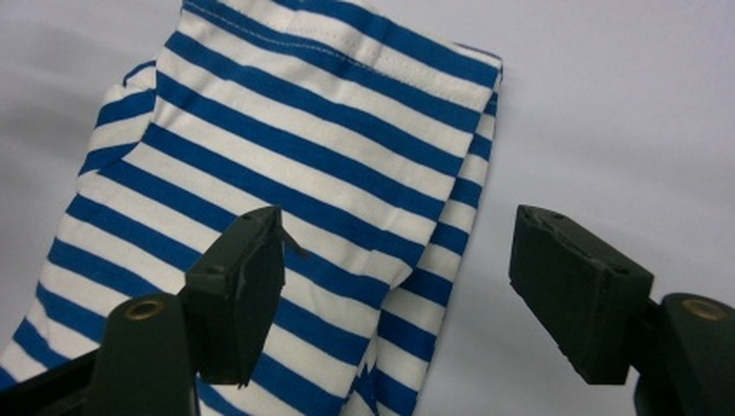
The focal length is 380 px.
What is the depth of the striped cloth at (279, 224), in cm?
14.5
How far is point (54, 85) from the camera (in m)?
0.20
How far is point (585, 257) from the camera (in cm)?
7.0
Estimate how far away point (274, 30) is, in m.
0.15
